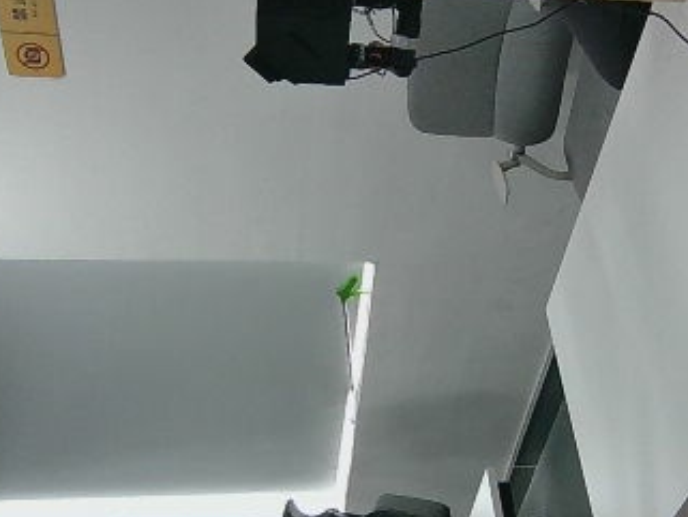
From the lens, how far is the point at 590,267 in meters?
1.588

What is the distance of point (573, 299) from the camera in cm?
167.1

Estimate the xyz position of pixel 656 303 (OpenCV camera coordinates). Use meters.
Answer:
(0.426, 0.061, 1.323)

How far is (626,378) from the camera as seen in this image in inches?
56.06

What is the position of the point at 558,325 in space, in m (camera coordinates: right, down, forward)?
(0.383, 0.119, 1.750)

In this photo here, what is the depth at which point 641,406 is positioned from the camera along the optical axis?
53.87 inches

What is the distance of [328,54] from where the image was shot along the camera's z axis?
1.300m

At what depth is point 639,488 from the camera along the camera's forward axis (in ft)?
4.503

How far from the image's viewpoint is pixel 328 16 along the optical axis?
4.122ft

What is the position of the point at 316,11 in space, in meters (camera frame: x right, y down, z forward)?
(-0.034, -0.309, 1.253)

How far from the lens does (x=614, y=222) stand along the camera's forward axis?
1481mm

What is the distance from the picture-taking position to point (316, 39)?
1.282 m
